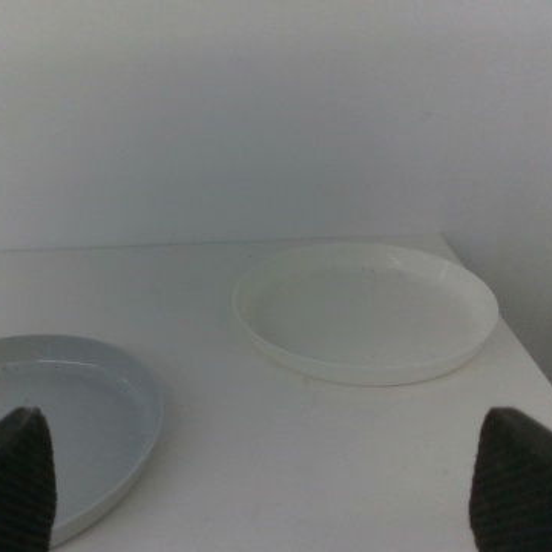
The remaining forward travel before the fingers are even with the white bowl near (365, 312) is 39 cm.
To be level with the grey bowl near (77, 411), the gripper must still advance 27 cm.
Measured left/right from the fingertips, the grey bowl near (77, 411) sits 10 cm to the left.
